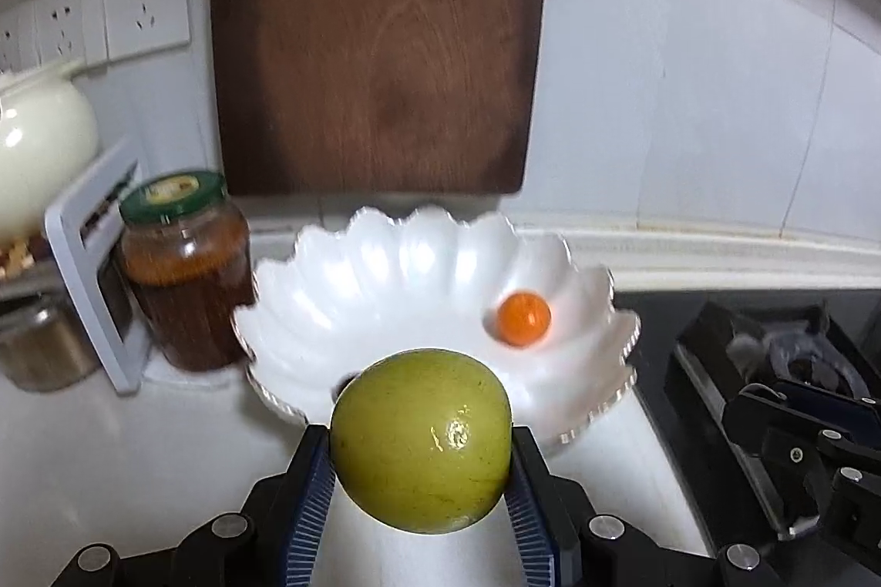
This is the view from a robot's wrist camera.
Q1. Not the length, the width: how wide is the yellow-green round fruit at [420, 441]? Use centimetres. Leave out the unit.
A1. 4.2

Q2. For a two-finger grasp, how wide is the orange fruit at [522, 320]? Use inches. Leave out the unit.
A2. 1.7

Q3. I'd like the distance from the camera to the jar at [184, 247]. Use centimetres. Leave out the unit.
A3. 29.1

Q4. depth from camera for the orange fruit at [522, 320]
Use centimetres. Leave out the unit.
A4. 36.3

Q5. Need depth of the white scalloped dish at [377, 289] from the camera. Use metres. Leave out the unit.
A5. 0.420

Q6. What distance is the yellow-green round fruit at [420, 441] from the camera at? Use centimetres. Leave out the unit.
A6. 9.9

